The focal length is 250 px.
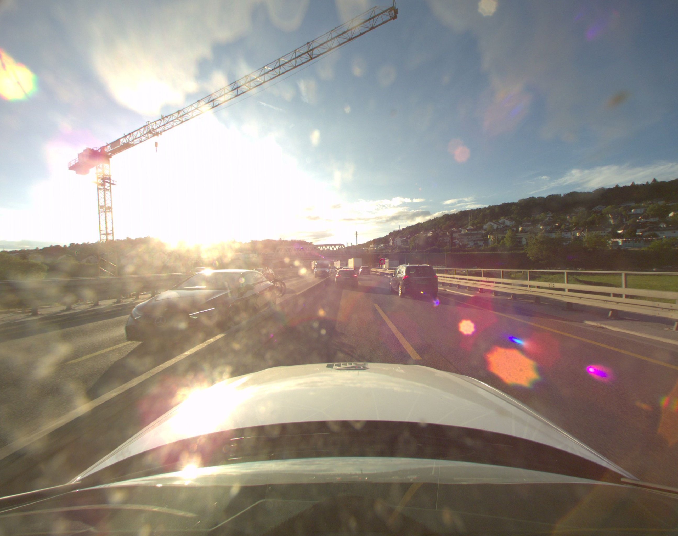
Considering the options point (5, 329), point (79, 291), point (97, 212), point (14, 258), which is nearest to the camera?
point (5, 329)

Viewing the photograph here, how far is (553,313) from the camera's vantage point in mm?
7752

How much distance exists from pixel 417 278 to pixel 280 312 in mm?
7034

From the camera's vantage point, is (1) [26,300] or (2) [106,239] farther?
(2) [106,239]

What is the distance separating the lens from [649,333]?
532 centimetres

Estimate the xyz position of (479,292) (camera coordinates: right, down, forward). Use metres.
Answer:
(7.10, 1.37, 13.25)

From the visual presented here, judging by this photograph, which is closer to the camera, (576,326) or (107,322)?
(576,326)

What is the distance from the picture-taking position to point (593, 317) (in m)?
6.83

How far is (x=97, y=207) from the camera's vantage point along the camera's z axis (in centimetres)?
5154

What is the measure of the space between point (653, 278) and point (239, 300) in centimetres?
10879

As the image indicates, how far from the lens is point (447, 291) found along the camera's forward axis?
594 inches

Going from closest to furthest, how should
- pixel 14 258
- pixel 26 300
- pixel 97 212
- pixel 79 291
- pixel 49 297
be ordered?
pixel 26 300 → pixel 49 297 → pixel 79 291 → pixel 97 212 → pixel 14 258

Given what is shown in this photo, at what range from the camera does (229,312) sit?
575 cm

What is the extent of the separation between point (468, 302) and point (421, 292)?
191cm

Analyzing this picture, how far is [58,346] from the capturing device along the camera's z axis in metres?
5.11

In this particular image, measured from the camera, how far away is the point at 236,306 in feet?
19.3

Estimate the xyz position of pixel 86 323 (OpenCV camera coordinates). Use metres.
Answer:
(-7.39, 1.62, 7.29)

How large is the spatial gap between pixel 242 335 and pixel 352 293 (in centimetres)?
1072

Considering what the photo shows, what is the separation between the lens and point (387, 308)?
9.32 m

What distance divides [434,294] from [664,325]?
6.95 m

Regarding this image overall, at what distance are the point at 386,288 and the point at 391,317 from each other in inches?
406

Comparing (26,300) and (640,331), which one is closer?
(640,331)

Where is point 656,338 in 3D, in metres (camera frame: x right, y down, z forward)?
(6.35, 1.44, 5.15)
